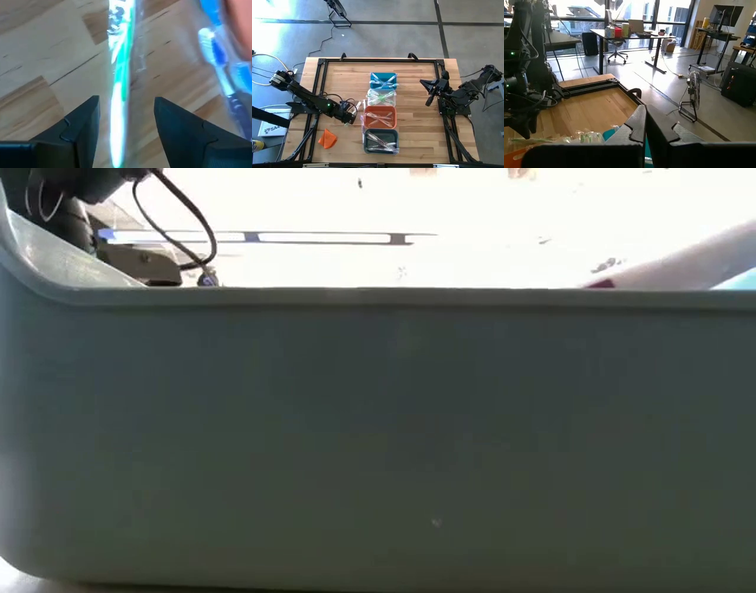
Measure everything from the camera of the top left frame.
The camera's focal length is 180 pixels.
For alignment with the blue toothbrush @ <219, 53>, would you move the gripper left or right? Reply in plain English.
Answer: To line up with the blue toothbrush @ <219, 53>, the gripper must shift right.
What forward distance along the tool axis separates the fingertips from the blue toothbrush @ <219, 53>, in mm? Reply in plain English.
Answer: Along the tool axis, the blue toothbrush @ <219, 53> sits beyond the tool tip by 36 mm.
